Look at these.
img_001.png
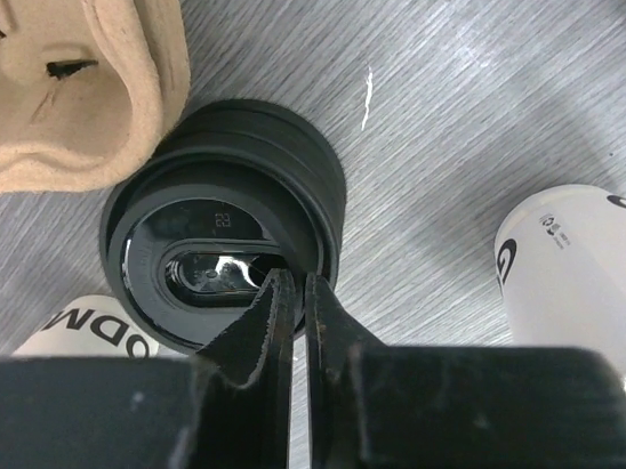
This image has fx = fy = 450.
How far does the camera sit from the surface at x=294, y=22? 173 millimetres
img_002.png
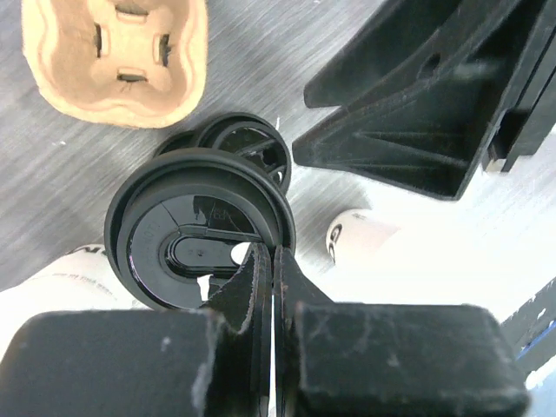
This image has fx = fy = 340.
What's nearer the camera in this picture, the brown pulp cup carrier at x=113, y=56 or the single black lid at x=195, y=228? the single black lid
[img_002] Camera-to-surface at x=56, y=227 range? 284 millimetres
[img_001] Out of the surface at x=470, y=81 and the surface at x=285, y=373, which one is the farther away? the surface at x=470, y=81
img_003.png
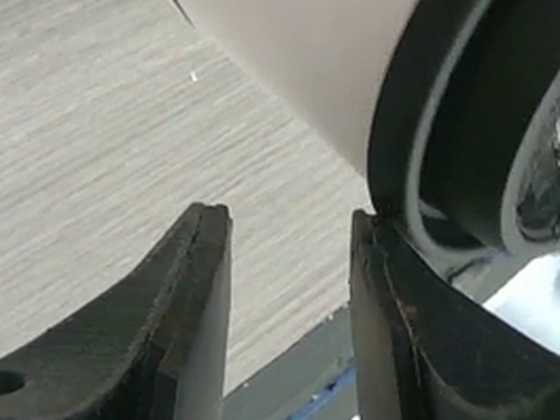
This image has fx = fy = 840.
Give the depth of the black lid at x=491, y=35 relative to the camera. 120 millimetres
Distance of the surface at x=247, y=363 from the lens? 373 millimetres
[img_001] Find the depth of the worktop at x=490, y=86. 179 millimetres
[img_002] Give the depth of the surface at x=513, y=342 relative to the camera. 446 millimetres
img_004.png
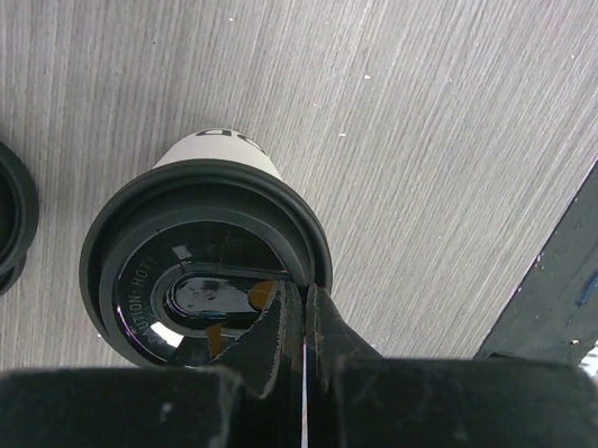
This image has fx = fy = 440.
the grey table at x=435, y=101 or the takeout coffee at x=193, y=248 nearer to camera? the takeout coffee
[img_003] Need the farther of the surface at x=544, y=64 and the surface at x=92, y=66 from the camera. the surface at x=92, y=66
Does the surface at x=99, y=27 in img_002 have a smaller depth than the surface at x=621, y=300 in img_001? no
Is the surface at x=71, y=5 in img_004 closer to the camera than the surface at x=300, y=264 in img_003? yes
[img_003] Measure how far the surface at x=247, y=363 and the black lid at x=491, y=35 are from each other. 273 millimetres
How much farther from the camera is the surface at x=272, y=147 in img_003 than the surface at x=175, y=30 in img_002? 67 millimetres
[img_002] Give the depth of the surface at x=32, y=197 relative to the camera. 275 millimetres
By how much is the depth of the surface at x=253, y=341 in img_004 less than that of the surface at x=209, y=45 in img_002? 187 millimetres
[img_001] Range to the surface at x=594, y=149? 189 millimetres
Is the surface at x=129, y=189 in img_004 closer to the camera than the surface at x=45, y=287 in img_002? yes
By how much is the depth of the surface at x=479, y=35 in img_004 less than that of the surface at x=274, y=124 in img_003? 44 millimetres
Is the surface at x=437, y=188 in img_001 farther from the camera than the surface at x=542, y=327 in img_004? no
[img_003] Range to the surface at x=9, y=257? 241 millimetres
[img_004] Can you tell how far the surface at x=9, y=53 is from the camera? 221 millimetres
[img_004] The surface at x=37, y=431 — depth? 31 millimetres
